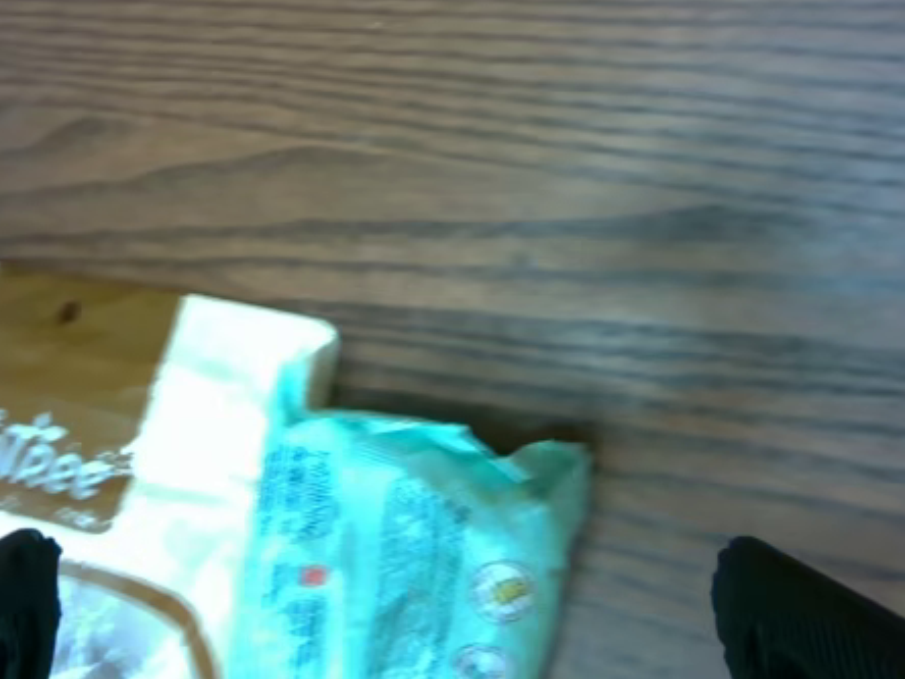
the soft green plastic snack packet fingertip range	3.8 cm.
